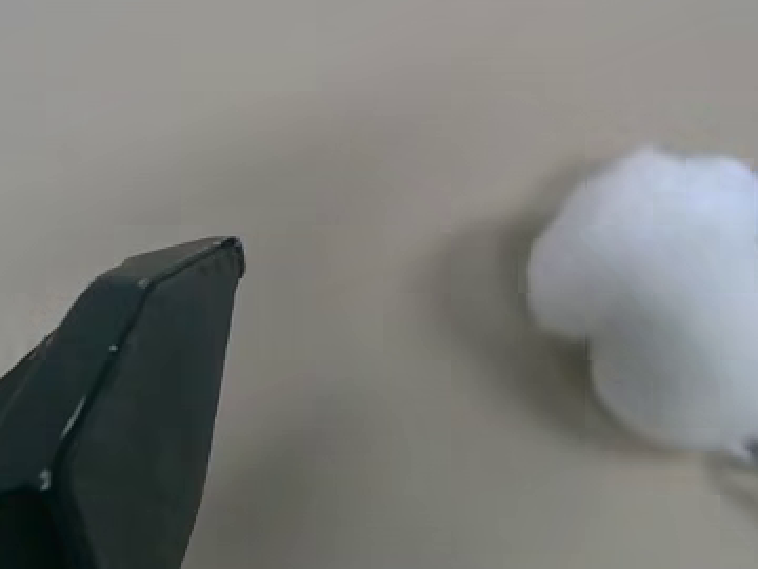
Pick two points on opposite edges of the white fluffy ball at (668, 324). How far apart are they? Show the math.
True span ≈ 6.7 cm
Edge pixels: (630, 155), (698, 451)
Span in pixels = √((698 - 630)² + (451 - 155)²) = 304 px
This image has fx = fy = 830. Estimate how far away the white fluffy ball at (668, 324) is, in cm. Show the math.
Distance = focal length × true span / span in pixels = 830 × 6.7 / 304 = 18.3 cm
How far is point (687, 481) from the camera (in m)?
0.173
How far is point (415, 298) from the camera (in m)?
0.190
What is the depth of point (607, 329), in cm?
17.9
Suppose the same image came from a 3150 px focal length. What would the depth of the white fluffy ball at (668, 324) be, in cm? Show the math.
Distance = focal length × true span / span in pixels = 3150 × 6.7 / 304 = 69.4 cm
